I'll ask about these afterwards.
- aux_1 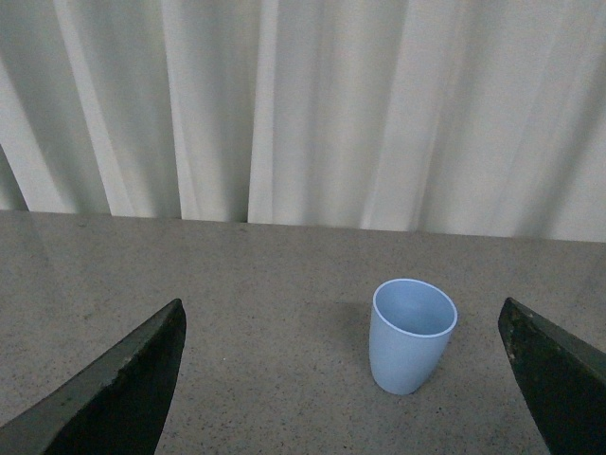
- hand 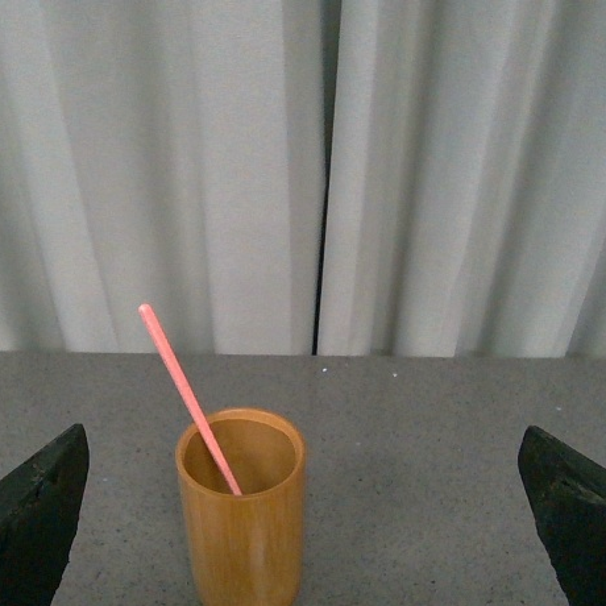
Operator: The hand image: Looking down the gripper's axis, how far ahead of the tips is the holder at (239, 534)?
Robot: approx. 12.5 cm
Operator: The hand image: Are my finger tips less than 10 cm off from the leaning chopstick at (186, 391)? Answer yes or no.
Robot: no
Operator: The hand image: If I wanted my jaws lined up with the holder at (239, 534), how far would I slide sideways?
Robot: left by 1.6 cm
